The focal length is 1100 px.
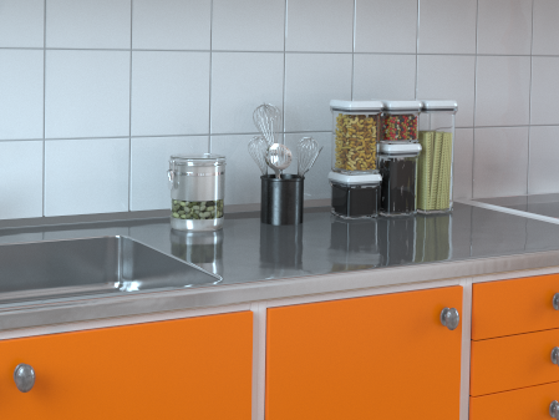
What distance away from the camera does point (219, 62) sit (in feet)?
8.05

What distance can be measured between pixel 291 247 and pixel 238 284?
1.07ft

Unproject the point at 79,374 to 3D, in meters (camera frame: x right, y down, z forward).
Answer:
(-0.30, 0.24, 1.68)

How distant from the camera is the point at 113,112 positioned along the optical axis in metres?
2.35

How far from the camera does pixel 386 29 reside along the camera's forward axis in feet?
8.70

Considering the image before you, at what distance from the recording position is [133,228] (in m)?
2.28

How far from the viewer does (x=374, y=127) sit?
2.42m

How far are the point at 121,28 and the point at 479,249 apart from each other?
0.88m

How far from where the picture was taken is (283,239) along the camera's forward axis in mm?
2177

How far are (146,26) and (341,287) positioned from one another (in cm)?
81

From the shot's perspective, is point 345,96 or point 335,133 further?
point 345,96

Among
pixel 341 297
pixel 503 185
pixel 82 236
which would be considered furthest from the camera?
pixel 503 185

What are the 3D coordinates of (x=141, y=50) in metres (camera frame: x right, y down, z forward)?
(-0.30, -0.34, 2.36)

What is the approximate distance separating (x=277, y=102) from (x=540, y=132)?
0.81 meters

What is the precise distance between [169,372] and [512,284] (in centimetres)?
69

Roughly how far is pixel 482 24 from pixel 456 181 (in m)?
0.41

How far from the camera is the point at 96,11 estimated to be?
2301mm

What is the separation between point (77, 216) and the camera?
2.35m

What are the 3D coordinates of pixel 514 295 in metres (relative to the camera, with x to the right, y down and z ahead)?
(0.44, 0.16, 2.07)

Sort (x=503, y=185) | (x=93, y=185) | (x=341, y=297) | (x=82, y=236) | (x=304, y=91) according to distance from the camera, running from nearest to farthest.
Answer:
(x=341, y=297) < (x=82, y=236) < (x=93, y=185) < (x=304, y=91) < (x=503, y=185)

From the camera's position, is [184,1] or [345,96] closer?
[184,1]

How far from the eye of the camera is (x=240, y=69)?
248 centimetres

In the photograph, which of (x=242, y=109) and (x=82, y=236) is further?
(x=242, y=109)
